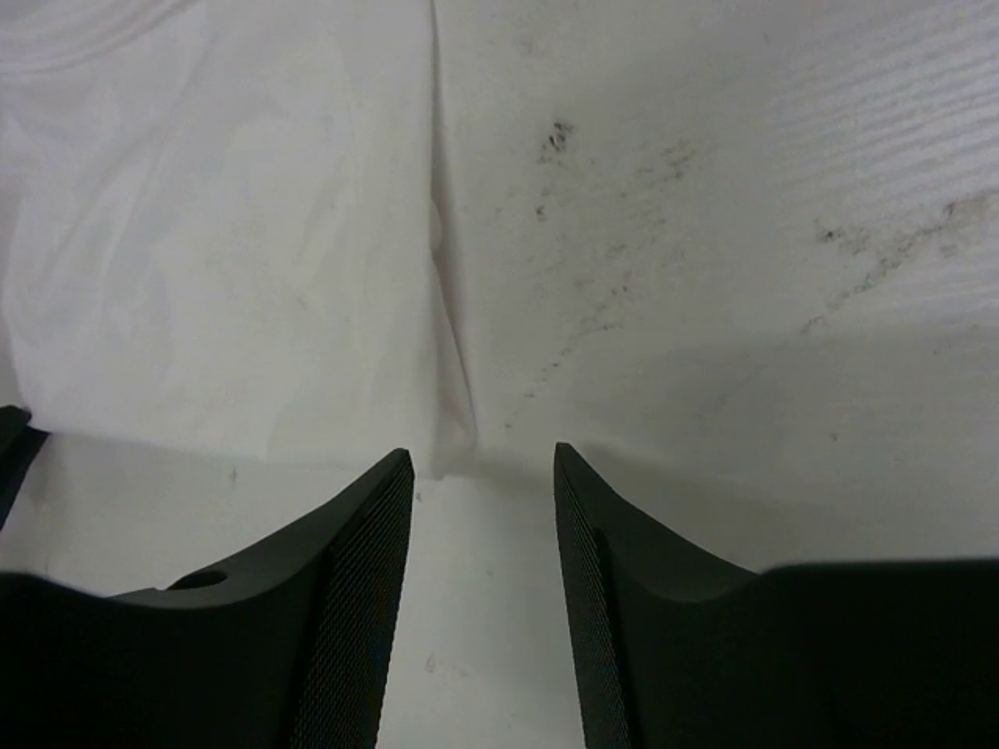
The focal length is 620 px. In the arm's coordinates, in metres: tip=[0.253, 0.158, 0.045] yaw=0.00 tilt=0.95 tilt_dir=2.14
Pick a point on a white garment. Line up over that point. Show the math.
White garment: at (223, 287)
Spot straight below the gripper: (539, 441)
Gap right in the image ≈ -0.147 m
Gap up in the image ≈ 0.046 m
Image right, in the arm's axes = (cos(yaw), sin(yaw)) = (cos(0.00), sin(0.00)) = (1.000, 0.000)
Image up, in the arm's axes = (-sin(yaw), cos(yaw)) = (0.000, 1.000)
Move = gap right × image right + gap up × image up = -0.147 × (1.000, 0.000) + 0.046 × (0.000, 1.000) = (-0.147, 0.046) m
Goal = tip + move = (0.253, 0.158) + (-0.147, 0.046) = (0.106, 0.204) m
Length of the move = √((-0.147)² + 0.046²) = 0.154 m
Lined up before moving (within 0.02 m)? 0.154 ≥ 0.02, so no
